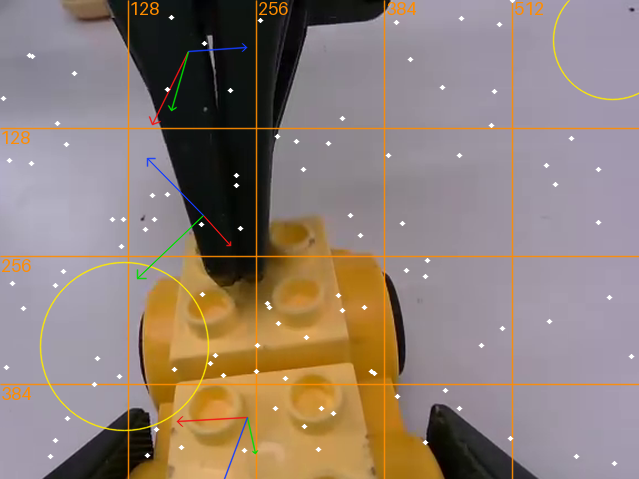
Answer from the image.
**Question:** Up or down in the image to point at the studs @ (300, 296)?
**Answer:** Up

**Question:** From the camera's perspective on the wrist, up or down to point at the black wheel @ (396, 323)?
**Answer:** Up

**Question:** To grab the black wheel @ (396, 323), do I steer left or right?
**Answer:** Right

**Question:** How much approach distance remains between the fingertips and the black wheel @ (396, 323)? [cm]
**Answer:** About 1.9 centimetres

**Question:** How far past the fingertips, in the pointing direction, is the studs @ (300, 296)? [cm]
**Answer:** About 0.6 centimetres

